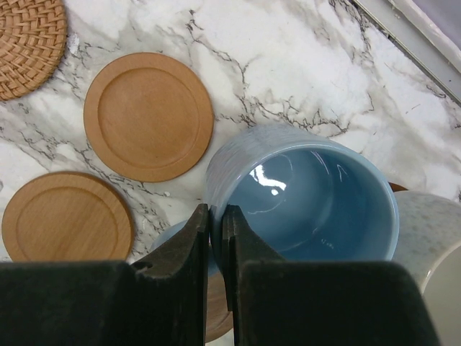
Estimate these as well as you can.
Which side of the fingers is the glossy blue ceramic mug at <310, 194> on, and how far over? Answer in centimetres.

Roughly 6.2 centimetres to the right.

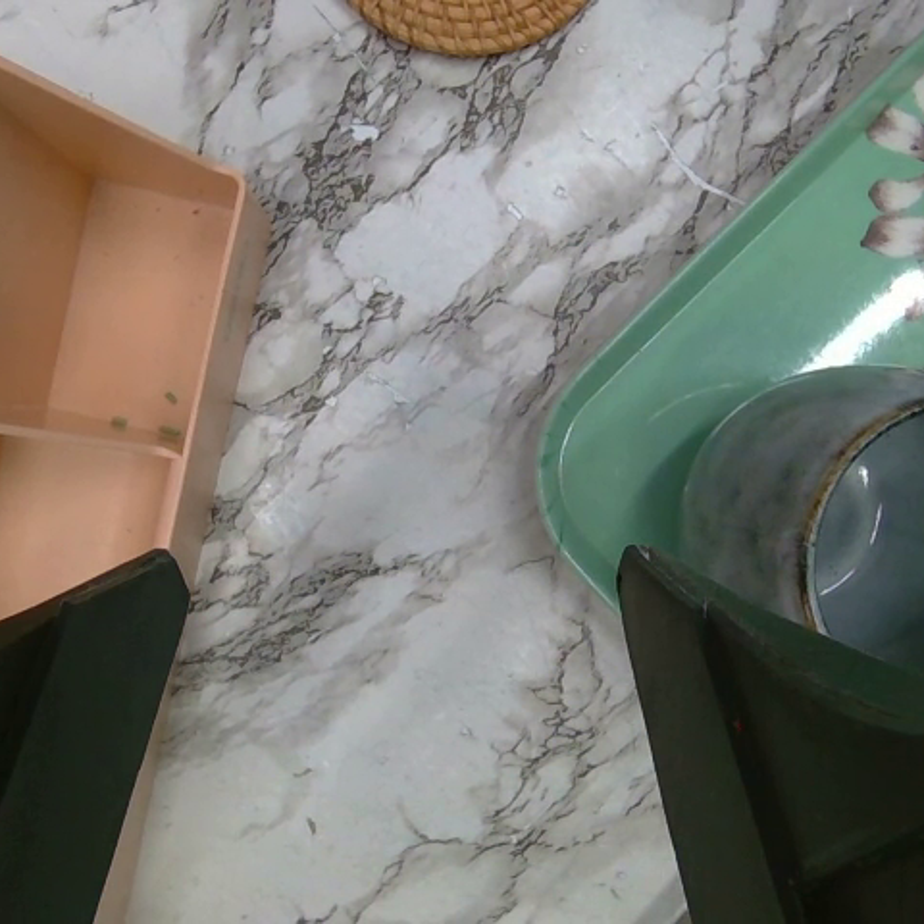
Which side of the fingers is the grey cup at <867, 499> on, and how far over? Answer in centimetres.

Roughly 15.3 centimetres to the right.

